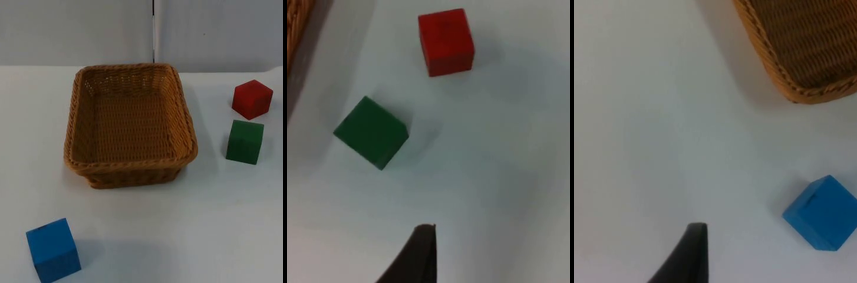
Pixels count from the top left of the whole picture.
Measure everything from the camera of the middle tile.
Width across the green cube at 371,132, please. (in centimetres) From the image, the width of the green cube at 371,132 is estimated at 6.2 centimetres.
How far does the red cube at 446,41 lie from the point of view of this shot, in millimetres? From the viewpoint of this photo, the red cube at 446,41 is 366 millimetres away.
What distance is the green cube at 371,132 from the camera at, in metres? In camera coordinates, the green cube at 371,132 has a depth of 0.345 metres.
